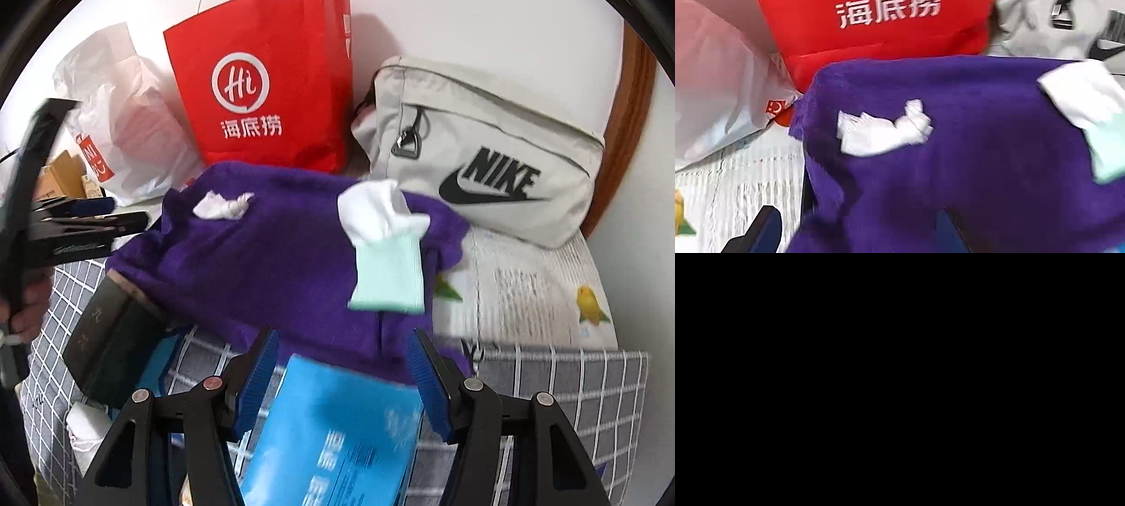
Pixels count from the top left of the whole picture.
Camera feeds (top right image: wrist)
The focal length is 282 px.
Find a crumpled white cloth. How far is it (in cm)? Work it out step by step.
Position in the image: (885, 129)
Opposite edges: (836, 136), (930, 122)
Size in the image = √((930 - 836)² + (136 - 122)²) = 95 px
True size ≈ 8.6 cm
Distance from the camera = focal length × true size / size in the image = 282 × 8.6 / 95 = 25.5 cm
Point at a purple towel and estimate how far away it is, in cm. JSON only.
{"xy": [956, 150], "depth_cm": 24.3}
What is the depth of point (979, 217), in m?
0.20
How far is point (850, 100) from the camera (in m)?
0.28
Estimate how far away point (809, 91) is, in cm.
26.8
